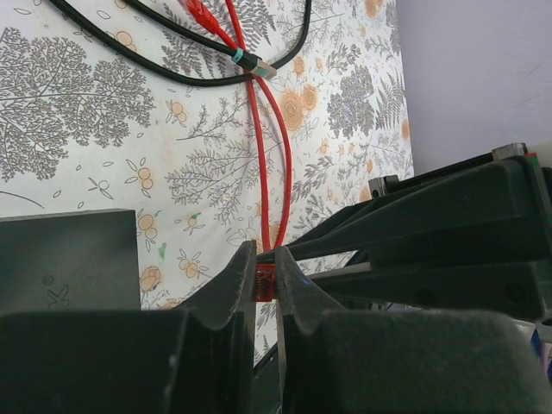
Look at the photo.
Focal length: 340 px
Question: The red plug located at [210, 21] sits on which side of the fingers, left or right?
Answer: left

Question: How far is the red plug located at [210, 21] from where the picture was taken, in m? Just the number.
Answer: 0.258

